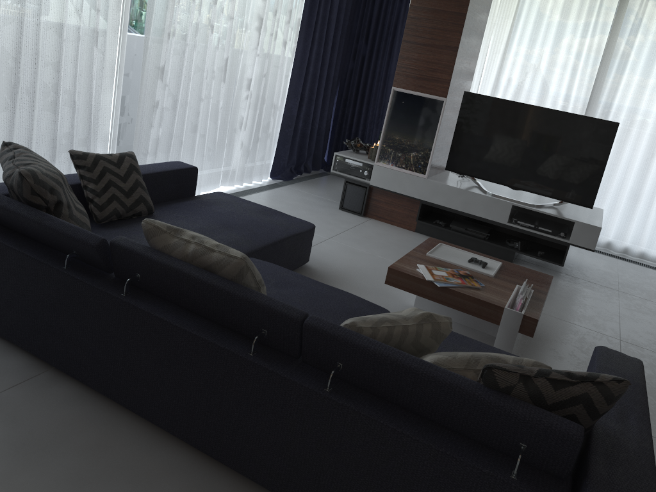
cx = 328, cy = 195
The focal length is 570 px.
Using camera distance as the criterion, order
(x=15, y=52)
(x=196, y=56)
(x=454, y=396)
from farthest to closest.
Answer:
(x=196, y=56) → (x=15, y=52) → (x=454, y=396)

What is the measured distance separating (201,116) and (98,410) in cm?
289

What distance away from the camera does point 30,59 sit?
3.23 m

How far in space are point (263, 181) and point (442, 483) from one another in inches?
176

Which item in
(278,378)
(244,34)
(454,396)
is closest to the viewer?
(454,396)

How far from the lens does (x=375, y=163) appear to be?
16.7 ft

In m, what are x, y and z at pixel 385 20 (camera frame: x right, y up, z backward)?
(0.66, 1.98, -6.40)

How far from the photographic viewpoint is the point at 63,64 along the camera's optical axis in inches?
136

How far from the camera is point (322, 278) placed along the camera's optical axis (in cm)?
363

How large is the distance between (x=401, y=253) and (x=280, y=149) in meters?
2.06

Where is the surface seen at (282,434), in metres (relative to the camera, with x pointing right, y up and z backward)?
(-0.14, -0.74, -1.75)

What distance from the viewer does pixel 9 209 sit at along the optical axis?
2.22 m

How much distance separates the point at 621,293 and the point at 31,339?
13.7ft

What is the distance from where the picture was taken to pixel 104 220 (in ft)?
9.54

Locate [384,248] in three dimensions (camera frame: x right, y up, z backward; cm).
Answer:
(44, -42, -445)

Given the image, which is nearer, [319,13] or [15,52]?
[15,52]

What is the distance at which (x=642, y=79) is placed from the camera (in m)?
5.36

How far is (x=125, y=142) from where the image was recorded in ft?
14.0

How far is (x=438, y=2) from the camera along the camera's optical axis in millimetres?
4683

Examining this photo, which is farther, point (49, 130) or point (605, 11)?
point (605, 11)

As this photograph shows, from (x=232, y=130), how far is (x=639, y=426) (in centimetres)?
405

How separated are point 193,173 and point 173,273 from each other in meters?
1.91

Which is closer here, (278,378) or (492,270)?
(278,378)
